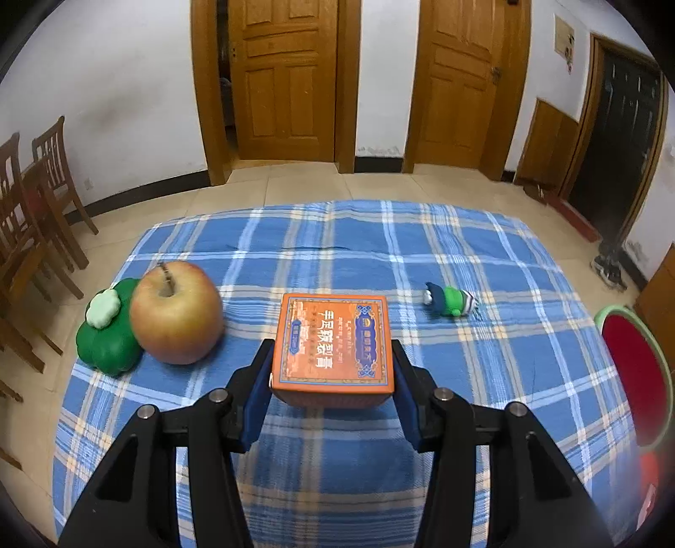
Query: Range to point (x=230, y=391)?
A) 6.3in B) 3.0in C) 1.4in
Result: B
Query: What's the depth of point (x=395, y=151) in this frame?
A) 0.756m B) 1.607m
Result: B
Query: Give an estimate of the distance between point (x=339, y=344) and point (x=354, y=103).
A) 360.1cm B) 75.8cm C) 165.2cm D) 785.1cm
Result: C
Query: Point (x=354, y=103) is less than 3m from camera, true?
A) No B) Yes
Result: B
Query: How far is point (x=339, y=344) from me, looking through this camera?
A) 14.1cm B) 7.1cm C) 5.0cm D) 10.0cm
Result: D
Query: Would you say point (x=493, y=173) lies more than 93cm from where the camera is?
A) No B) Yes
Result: B
